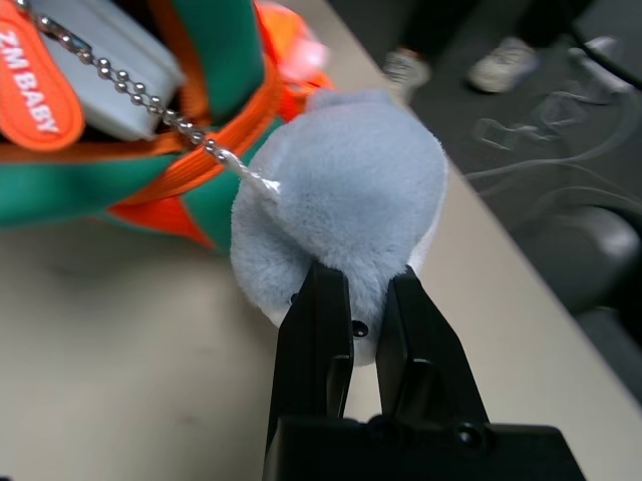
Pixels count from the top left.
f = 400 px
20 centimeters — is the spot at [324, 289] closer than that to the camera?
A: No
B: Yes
B

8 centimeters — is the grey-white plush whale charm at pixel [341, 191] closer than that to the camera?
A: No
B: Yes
A

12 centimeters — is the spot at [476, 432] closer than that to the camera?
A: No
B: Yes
B

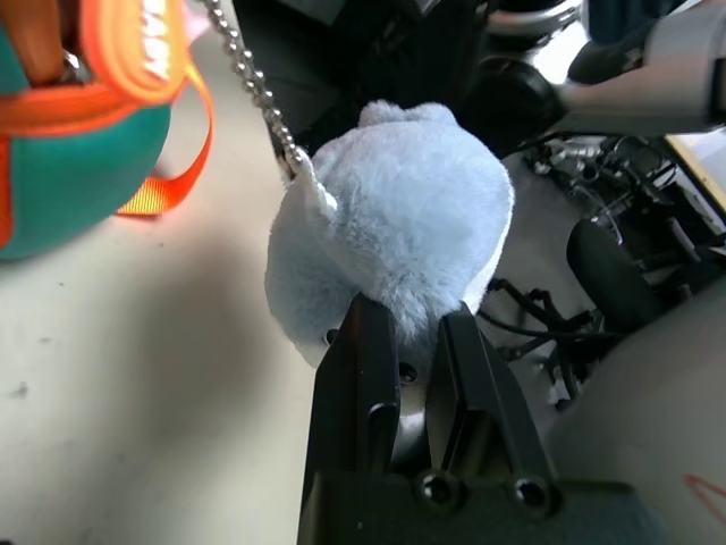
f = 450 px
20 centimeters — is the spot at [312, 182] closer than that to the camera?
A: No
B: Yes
B

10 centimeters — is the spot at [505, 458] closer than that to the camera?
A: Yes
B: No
A

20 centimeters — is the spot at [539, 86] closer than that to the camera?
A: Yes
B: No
B

